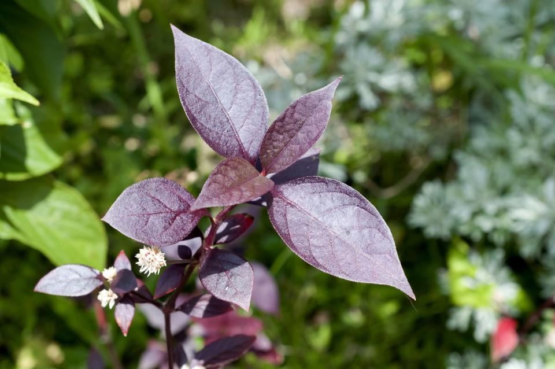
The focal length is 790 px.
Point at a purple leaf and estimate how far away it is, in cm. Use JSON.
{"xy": [337, 232], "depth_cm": 31.0}
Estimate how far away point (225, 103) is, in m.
0.330
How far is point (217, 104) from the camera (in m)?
0.328
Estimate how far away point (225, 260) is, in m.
0.332
